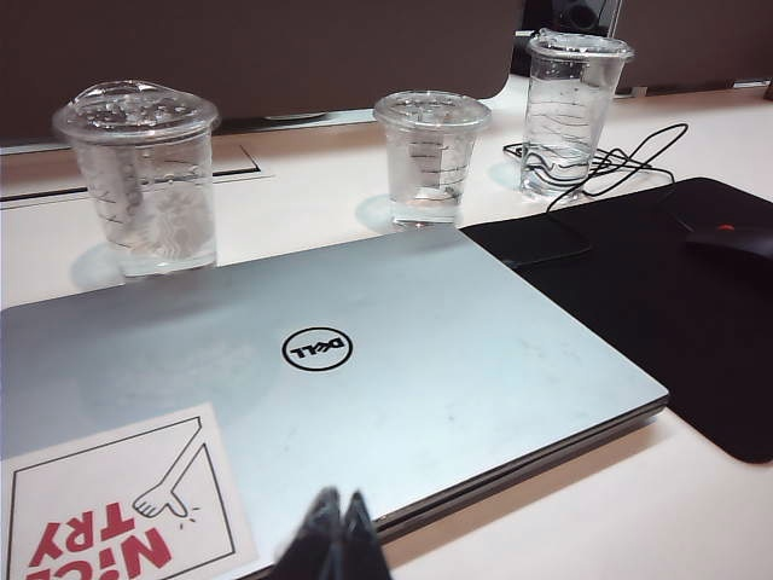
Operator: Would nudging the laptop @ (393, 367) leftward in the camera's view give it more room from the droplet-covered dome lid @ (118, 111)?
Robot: no
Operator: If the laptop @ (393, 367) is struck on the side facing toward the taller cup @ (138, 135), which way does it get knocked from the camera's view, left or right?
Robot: right
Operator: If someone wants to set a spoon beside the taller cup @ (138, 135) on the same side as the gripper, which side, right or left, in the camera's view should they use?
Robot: right
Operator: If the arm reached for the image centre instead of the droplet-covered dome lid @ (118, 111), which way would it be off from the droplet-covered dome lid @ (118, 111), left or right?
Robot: right
